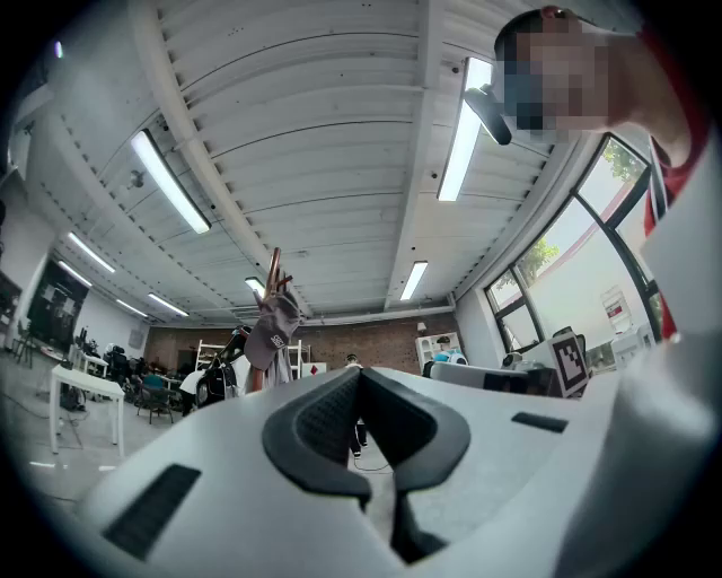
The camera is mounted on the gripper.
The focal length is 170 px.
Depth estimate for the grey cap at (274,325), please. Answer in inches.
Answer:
18.4in
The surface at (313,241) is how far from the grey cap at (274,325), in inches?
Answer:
73.7in
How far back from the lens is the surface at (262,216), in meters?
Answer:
1.696m
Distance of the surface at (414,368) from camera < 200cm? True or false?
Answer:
False
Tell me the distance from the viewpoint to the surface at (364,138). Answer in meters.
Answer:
1.152m
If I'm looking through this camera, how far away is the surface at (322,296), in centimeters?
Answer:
353.3cm
